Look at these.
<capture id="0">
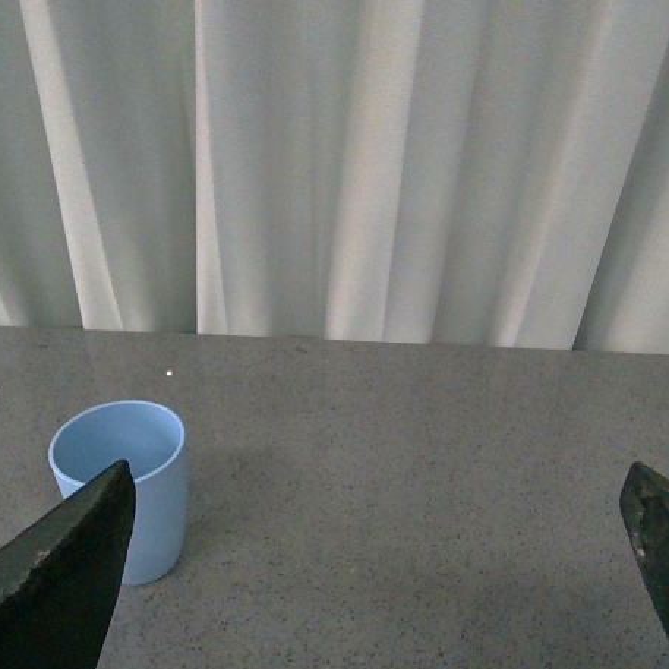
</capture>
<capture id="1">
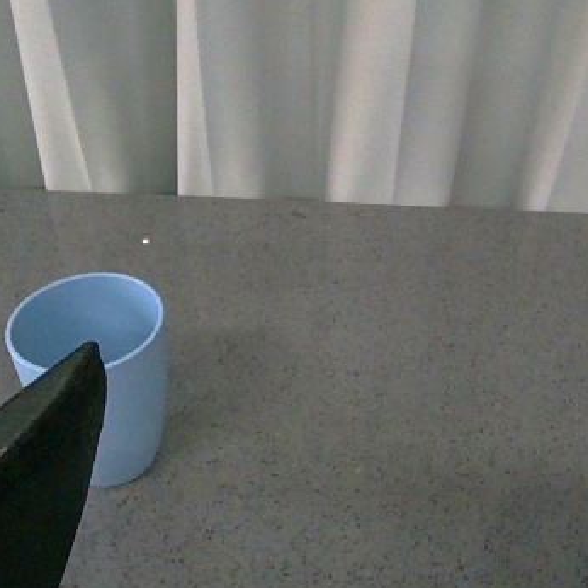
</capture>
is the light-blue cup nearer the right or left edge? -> left
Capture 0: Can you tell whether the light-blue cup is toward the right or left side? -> left
